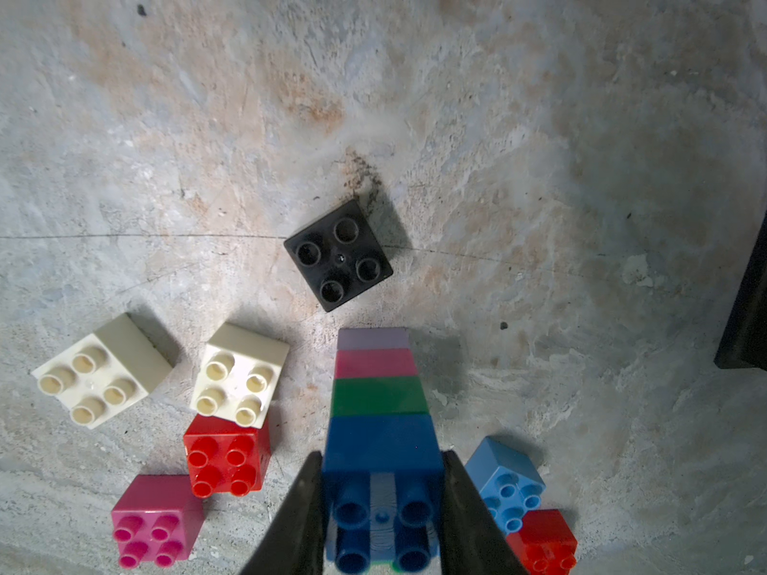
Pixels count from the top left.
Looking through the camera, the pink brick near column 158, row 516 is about 0.152 meters away.
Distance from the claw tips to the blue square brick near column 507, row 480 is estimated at 0.099 meters.
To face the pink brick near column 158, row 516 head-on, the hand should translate 0.104 meters to the left and 0.072 meters down.
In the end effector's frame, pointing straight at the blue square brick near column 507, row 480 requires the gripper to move down.
